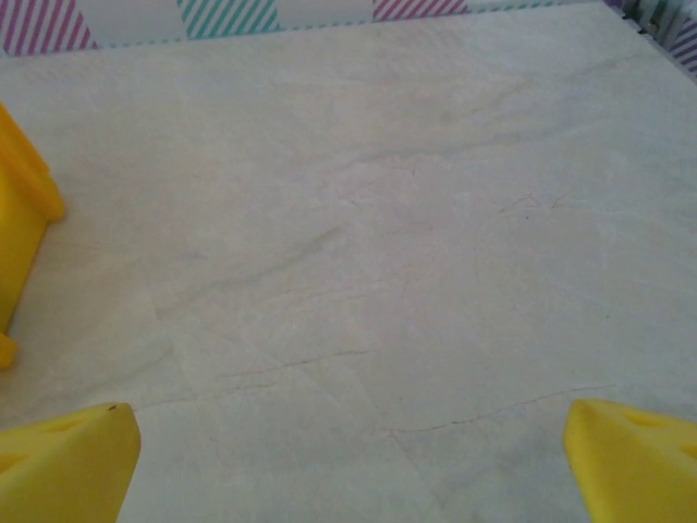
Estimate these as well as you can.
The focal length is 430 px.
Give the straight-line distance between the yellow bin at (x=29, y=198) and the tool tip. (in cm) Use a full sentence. The yellow bin at (x=29, y=198) sits 21.2 cm from the gripper's fingertips.
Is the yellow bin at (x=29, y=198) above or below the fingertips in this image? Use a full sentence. The yellow bin at (x=29, y=198) appears above the fingertips in the image.
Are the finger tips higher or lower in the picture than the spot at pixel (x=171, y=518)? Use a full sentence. The finger tips are higher in the picture.
